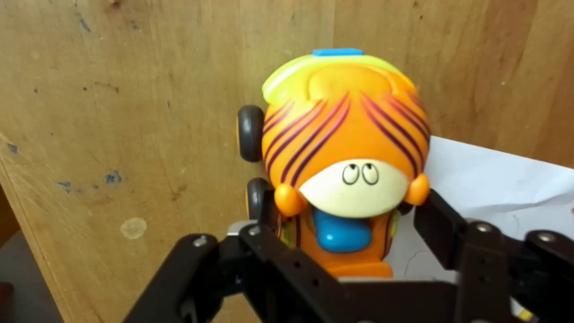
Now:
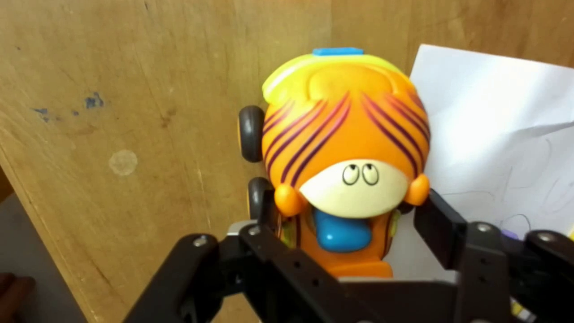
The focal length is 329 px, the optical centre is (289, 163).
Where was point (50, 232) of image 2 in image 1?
[58, 285]
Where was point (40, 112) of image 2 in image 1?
[64, 185]
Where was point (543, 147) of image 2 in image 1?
[510, 224]
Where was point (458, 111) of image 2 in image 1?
hidden
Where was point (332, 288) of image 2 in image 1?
on the gripper
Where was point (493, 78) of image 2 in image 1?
[467, 168]
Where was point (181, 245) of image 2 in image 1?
on the gripper
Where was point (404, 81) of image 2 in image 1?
moved
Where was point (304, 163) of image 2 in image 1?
moved
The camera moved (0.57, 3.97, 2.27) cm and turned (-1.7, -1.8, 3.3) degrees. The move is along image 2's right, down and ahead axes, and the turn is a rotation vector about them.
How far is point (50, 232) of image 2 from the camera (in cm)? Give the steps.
Match in image 1: (58, 285)
Lens distortion: small
With the camera's turn undone = (58, 285) rotated by (1.7, 1.8, -3.3) degrees = (82, 284)
Disparity in y = 284 − 232 = 52 px
Pixels from centre = 284 − 163 = 121 px
Depth = (focal length × move down − pixels from centre × move ahead) ÷ disparity = (329 × 3.97 − 121 × 2.27) ÷ 52 = (1306.13 − 274.67) ÷ 52 = 1031.46 ÷ 52 = 19.8 cm
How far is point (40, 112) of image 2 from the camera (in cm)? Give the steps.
Match in image 1: (64, 185)
Lens distortion: small
With the camera's turn undone = (64, 185) rotated by (1.7, 1.8, -3.3) degrees = (81, 187)
Disparity in y = 187 − 112 = 75 px
Pixels from centre = 187 − 163 = 24 px
Depth = (focal length × move down − pixels from centre × move ahead) ÷ disparity = (329 × 3.97 − 24 × 2.27) ÷ 75 = (1306.13 − 54.48) ÷ 75 = 1251.65 ÷ 75 = 16.7 cm
